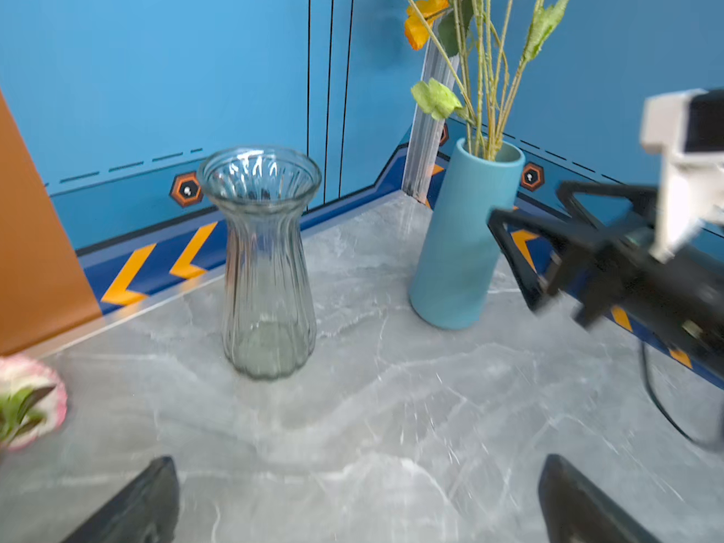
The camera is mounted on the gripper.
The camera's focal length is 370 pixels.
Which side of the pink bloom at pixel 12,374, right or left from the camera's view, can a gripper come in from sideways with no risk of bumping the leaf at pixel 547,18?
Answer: Left
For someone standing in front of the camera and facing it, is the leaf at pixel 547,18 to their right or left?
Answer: Left
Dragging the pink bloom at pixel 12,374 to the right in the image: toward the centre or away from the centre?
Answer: Toward the centre
